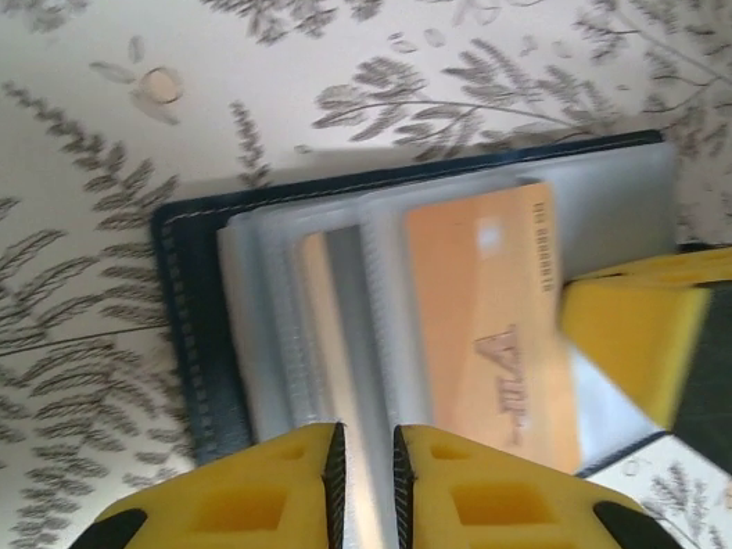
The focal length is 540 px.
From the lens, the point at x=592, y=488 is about 6.9 centimeters away.
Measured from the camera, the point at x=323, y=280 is 11.8 centimeters away.
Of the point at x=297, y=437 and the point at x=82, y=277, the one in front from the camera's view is the point at x=297, y=437.
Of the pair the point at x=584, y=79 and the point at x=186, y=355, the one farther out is the point at x=584, y=79.
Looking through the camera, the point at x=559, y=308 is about 15.2 centimeters away.
